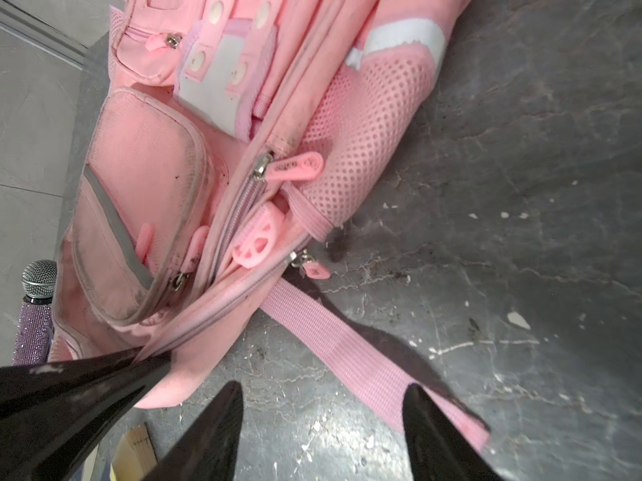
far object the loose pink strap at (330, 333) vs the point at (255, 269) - The loose pink strap at (330, 333)
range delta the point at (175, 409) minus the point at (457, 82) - 4.4 in
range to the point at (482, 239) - 5.3 in
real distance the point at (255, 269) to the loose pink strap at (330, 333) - 2.5 in
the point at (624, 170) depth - 4.3 in
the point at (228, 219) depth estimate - 6.0 in
